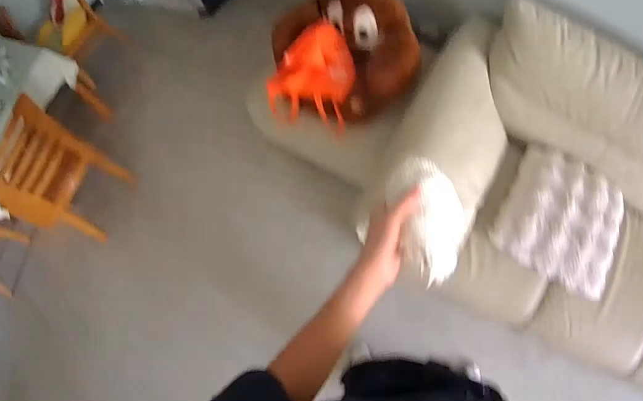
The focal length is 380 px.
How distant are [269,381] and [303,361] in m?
0.11

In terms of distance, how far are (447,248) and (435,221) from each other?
4.9cm

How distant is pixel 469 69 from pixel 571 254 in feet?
2.33

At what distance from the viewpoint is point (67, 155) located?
159.3cm

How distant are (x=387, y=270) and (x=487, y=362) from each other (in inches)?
40.46

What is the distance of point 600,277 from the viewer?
3.170 ft

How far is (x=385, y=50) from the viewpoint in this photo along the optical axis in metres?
1.26

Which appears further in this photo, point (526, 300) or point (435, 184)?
point (526, 300)

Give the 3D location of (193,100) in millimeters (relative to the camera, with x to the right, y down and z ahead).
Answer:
(-718, -560, 1981)

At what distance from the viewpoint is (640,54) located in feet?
2.69

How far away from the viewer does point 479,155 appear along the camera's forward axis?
3.808 ft

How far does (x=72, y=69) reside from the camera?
6.090 feet

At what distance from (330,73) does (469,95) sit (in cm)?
48.3

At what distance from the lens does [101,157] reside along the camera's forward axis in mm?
1854

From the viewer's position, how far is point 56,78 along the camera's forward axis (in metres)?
1.76

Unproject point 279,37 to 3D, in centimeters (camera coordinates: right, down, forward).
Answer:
(-17.2, -62.7, 136.5)

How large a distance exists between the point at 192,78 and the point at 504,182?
67.20 inches

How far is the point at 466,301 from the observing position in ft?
3.89

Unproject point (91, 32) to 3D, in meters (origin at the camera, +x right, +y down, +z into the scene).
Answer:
(-1.576, -1.150, 2.037)
